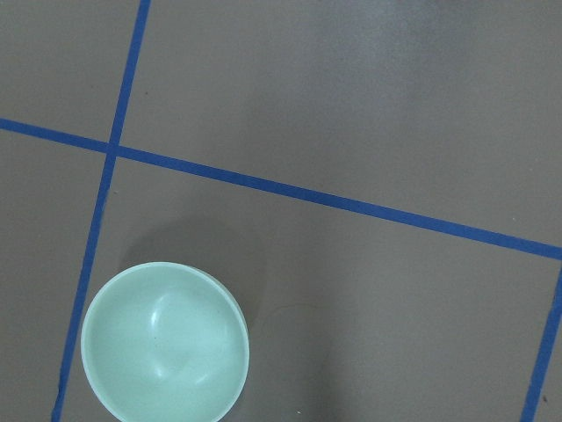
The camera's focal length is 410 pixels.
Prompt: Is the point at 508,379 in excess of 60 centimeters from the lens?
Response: no

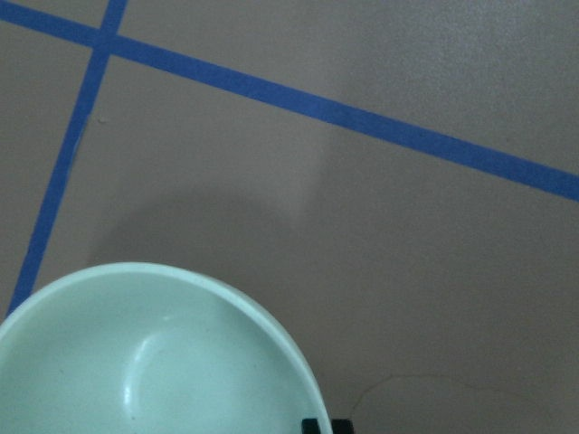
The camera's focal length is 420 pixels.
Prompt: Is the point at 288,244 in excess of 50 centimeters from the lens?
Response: no

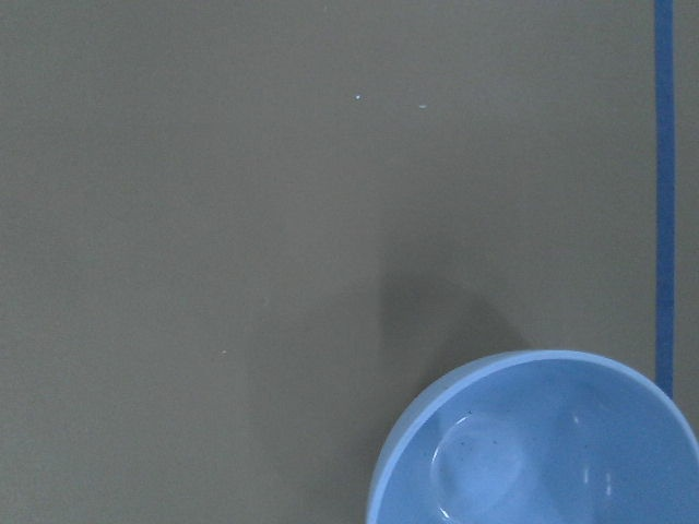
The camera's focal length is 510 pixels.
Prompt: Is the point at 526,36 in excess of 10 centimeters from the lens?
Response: yes

